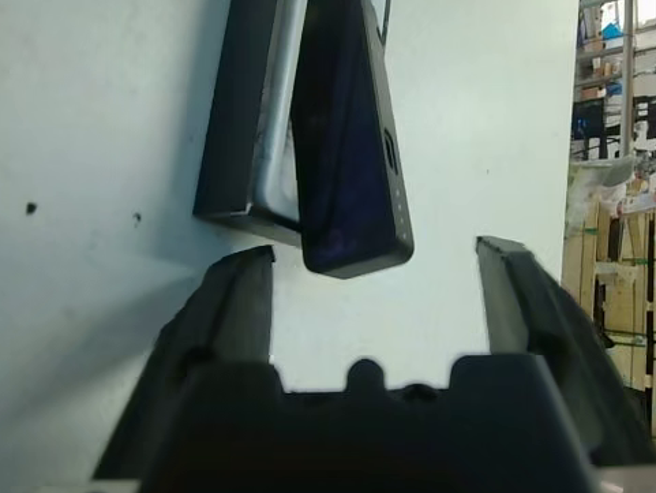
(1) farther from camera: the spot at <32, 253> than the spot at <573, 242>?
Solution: Nope
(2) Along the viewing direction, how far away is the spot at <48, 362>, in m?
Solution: 0.087 meters
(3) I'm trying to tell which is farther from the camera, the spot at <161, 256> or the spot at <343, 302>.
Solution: The spot at <343, 302>
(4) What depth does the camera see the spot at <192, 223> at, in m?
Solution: 0.112 meters
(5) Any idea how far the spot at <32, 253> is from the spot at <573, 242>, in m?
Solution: 2.920 meters
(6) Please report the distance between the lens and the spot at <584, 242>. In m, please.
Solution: 2.462 meters
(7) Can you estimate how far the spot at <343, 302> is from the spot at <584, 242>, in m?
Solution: 2.835 meters
